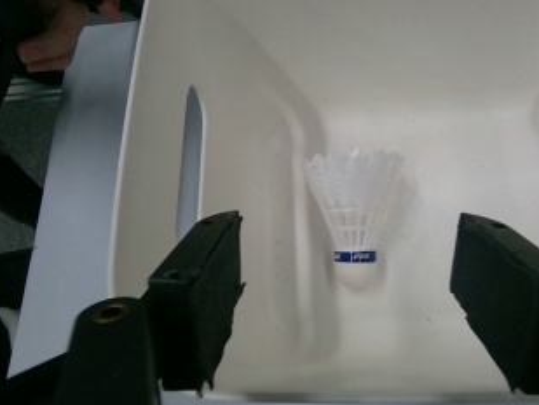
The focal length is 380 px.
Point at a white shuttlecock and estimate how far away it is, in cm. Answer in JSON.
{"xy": [353, 178], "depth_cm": 22.8}
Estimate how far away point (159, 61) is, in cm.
14.5
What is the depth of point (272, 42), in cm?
21.9
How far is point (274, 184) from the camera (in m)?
0.263
